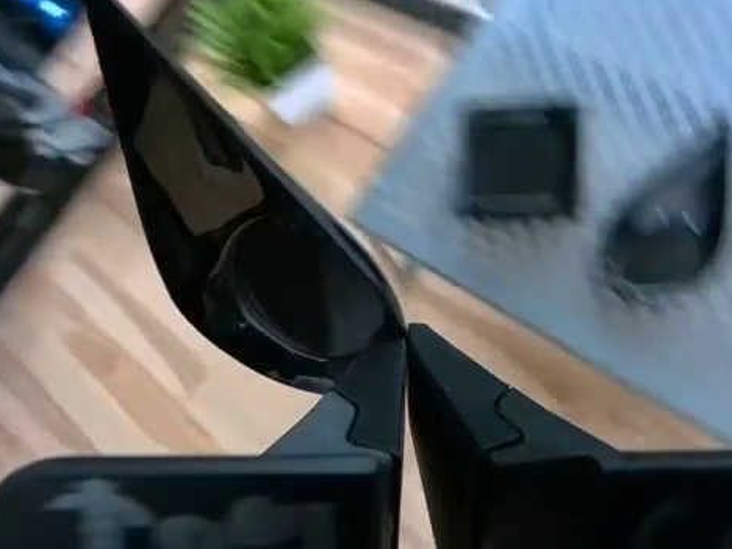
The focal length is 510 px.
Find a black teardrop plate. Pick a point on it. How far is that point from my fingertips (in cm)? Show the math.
Where the fingertips would meet: pixel (415, 350), depth ≈ 10.9 cm
Black teardrop plate: pixel (662, 241), depth ≈ 25.8 cm
Ahead = object depth - fingertip depth = 25.8 - 10.9 = 14.9 cm
Right of the fingertips ≈ 14.0 cm
Down from the fingertips ≈ -2.9 cm
Straight-line distance = √(ahead² + right² + down²) = √(14.9² + 14.0² + (-2.9)²) = 20.6 cm
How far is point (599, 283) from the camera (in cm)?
26.5
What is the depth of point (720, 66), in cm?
28.2
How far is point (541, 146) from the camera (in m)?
0.276
